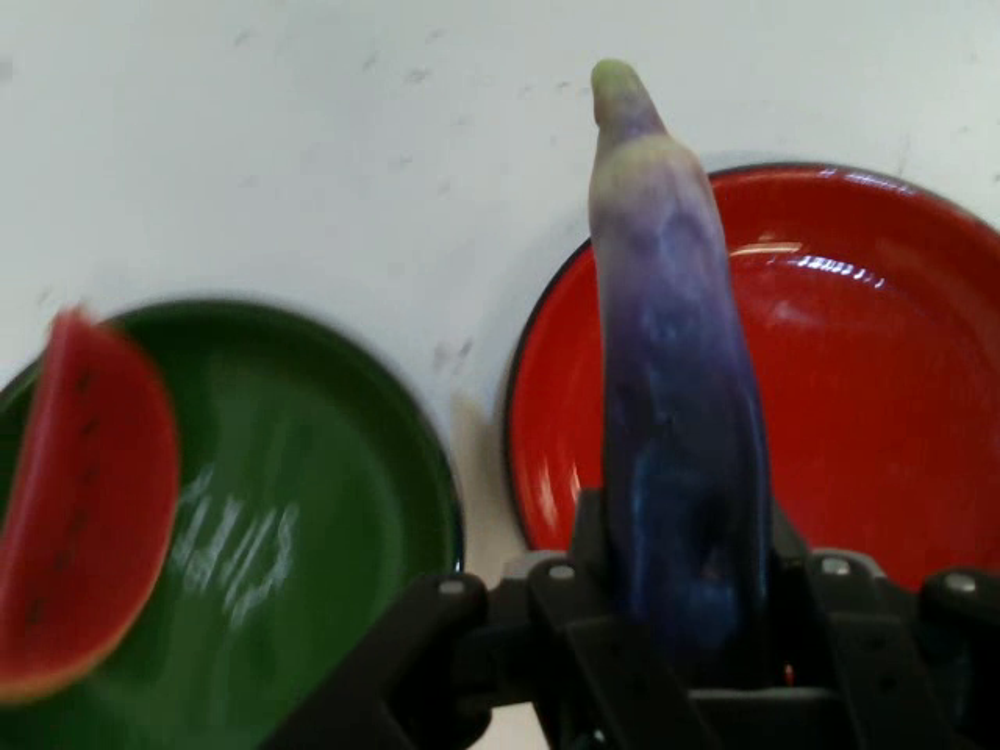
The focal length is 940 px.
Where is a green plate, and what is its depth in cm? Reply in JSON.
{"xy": [313, 516], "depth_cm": 40.6}
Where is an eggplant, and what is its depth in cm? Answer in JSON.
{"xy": [677, 391], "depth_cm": 14.8}
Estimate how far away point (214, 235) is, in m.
0.453
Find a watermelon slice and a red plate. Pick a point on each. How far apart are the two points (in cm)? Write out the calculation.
Watermelon slice: at (78, 516), depth ≈ 36.0 cm
Red plate: at (892, 391), depth ≈ 41.2 cm
Difference across the image ≈ 33.2 cm
Depth difference = 41.2 - 36.0 = 5.2 cm
Straight-line distance = √(difference across the image² + depth difference²) = √(33.2² + 5.2²) = 33.6 cm
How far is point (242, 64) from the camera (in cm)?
47.8
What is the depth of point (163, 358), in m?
0.412
